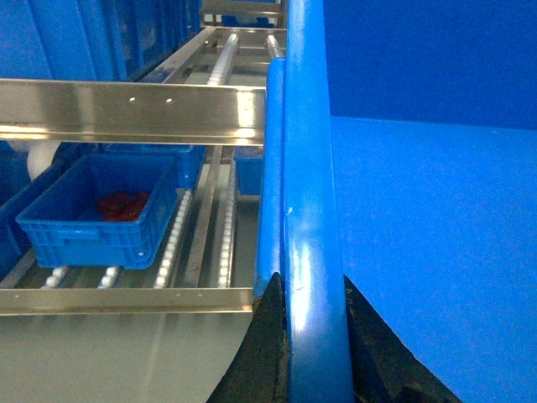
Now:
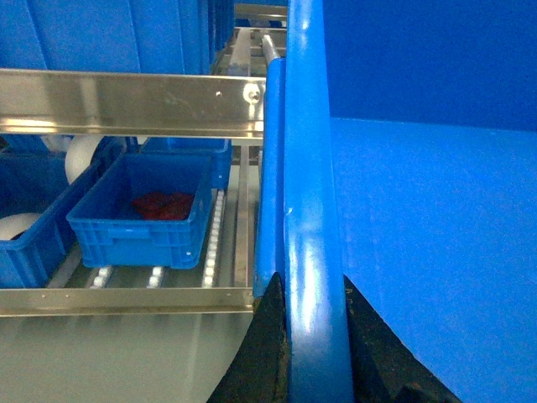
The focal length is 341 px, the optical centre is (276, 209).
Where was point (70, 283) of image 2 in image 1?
[21, 283]
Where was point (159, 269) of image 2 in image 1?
[113, 269]
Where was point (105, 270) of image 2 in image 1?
[59, 270]
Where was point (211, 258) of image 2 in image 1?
[167, 258]
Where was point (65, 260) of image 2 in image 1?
[19, 261]
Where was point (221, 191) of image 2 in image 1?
[188, 190]
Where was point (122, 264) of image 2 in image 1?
[76, 264]
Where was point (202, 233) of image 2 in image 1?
[161, 233]
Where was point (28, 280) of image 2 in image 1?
out of view
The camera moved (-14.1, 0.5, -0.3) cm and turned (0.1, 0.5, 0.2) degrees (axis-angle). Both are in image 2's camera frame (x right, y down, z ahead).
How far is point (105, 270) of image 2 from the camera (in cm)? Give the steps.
Match in image 1: (59, 270)
Lens distortion: small
Without the rotation = (59, 270) rotated by (-0.1, -0.5, -0.2) degrees = (55, 272)
Shift in x = 55 - 105 = -50 px
Pixels from centre = 55 - 276 = -221 px
Depth = (focal length * move right - pixels from centre * move ahead) / shift = (341 * (-14.1) - (-221) * (-0.3)) / (-50) = (-4808.1 - 66.3) / (-50) = -4874.4 / (-50) = 97.5 cm
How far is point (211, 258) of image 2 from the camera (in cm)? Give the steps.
Match in image 1: (167, 258)
Lens distortion: small
Without the rotation = (167, 258) rotated by (-0.1, -0.5, -0.2) degrees = (164, 259)
Shift in x = 164 - 211 = -47 px
Pixels from centre = 164 - 276 = -112 px
Depth = (focal length * move right - pixels from centre * move ahead) / shift = (341 * (-14.1) - (-112) * (-0.3)) / (-47) = (-4808.1 - 33.6) / (-47) = -4841.7 / (-47) = 103.0 cm
